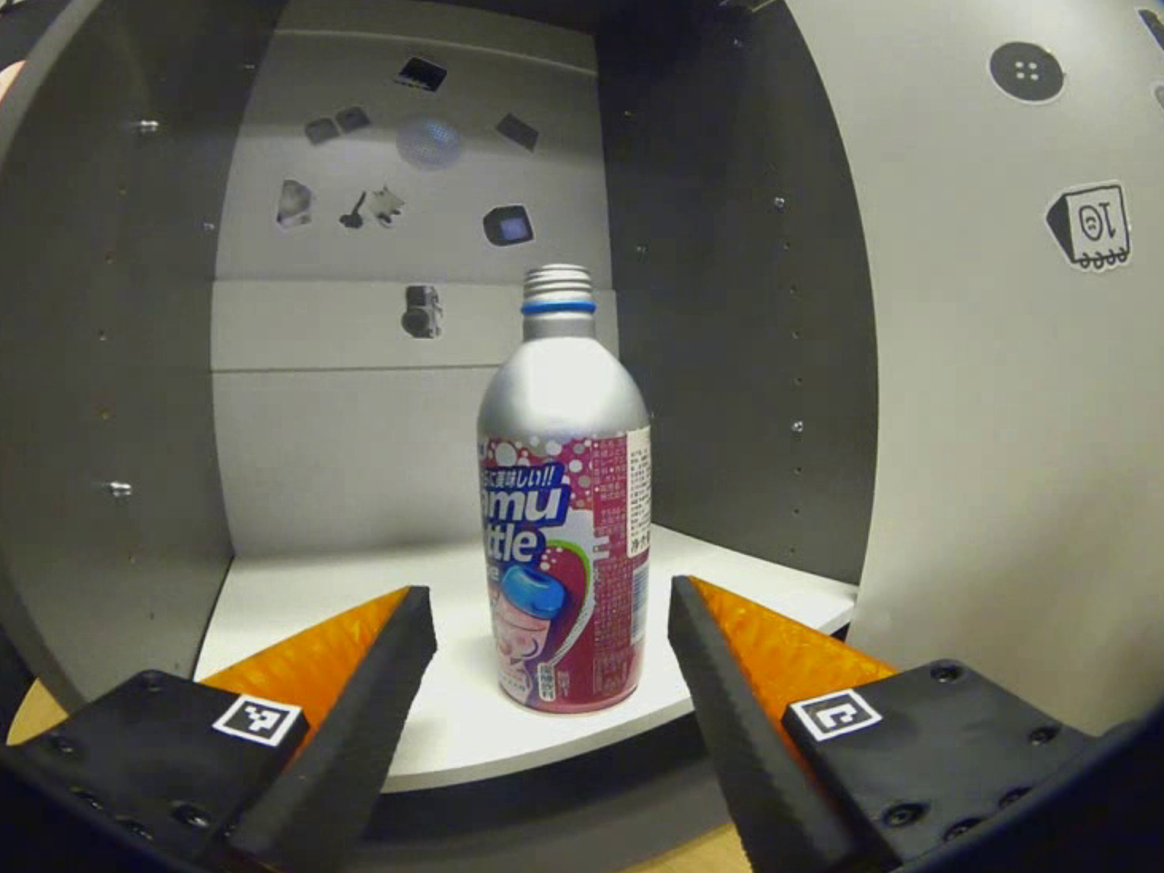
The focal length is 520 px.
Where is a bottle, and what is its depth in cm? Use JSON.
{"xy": [565, 503], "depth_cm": 16.4}
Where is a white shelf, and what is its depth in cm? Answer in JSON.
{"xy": [358, 585], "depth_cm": 30.2}
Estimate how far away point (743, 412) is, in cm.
33.8
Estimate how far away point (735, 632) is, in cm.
10.7
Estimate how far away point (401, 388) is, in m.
0.387
